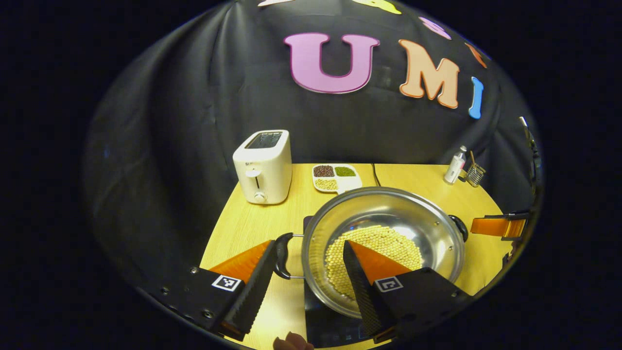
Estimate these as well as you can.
[INFO] the white toaster at column 263, row 165 compared to the steel pot at column 388, row 214, nearer: The steel pot
[INFO] true distance the surface at column 266, row 232 to the steel pot at column 388, row 214: 11 inches
[INFO] the surface at column 199, row 179 z distance from camera: 20 inches
[INFO] the surface at column 423, row 86–the surface at column 319, row 190 distance: 23 inches
